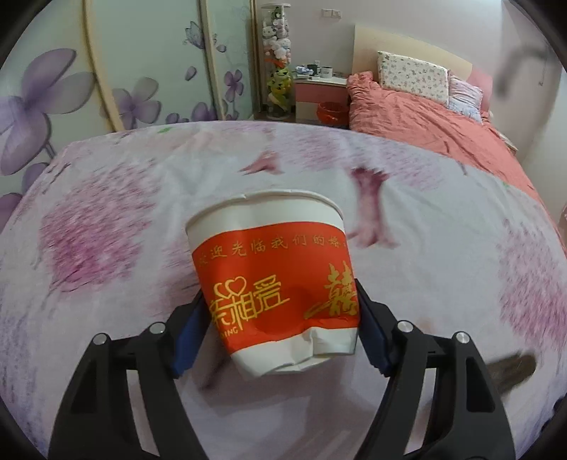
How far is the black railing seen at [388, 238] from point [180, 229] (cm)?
I can't answer that: there isn't a black railing in the photo.
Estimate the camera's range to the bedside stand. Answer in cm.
That's 143.9cm.
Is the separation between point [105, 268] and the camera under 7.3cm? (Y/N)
N
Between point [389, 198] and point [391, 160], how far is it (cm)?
Roughly 6.9cm in a straight line.
